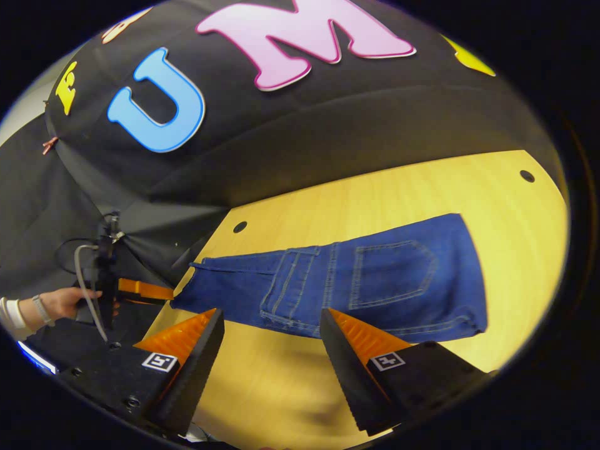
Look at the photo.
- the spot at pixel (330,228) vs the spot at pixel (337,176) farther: spot at pixel (337,176)
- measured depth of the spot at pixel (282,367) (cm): 22.3
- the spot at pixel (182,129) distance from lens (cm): 39.7
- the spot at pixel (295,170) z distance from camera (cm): 52.3
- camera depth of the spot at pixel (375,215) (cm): 39.9
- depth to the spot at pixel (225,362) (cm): 25.7
